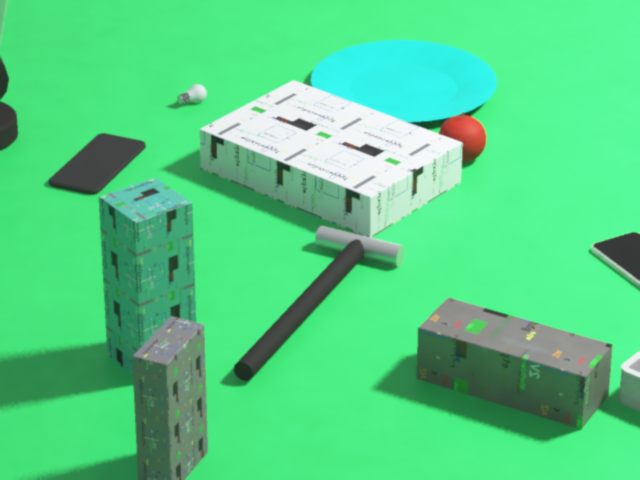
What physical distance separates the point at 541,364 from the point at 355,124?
615 mm

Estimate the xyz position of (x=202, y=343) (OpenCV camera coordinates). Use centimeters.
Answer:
(-12.2, 10.7, 232.8)

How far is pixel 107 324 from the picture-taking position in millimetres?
2544

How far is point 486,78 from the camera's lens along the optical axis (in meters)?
3.16

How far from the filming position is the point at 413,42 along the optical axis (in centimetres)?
325.9

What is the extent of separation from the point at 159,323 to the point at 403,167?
0.48 meters

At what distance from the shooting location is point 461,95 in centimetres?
313.0

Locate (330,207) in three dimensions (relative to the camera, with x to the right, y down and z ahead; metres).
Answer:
(0.013, -0.041, 2.824)

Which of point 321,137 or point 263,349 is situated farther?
point 321,137

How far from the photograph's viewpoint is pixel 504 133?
119.95 inches

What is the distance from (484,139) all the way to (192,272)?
604 mm

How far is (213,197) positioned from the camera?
9.486 feet

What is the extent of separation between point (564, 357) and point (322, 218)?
504 mm

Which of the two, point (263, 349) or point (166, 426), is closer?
point (166, 426)

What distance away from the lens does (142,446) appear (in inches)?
91.38

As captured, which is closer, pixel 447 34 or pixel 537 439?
pixel 537 439

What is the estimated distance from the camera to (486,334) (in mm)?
2480
